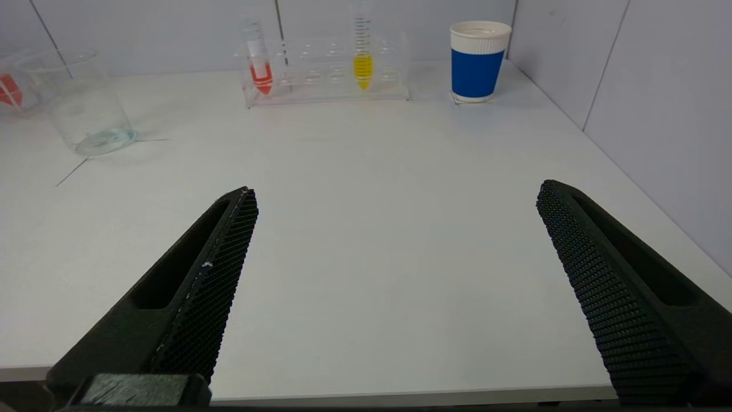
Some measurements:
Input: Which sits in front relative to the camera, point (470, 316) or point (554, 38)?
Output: point (470, 316)
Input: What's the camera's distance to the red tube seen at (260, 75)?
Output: 51.7 centimetres
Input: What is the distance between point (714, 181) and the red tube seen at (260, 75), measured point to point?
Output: 50.4 centimetres
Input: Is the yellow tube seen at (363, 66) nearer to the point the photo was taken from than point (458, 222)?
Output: no
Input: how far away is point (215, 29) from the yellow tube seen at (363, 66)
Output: 30.3 centimetres
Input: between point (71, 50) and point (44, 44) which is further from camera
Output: point (44, 44)
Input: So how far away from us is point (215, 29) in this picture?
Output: 63.4 centimetres
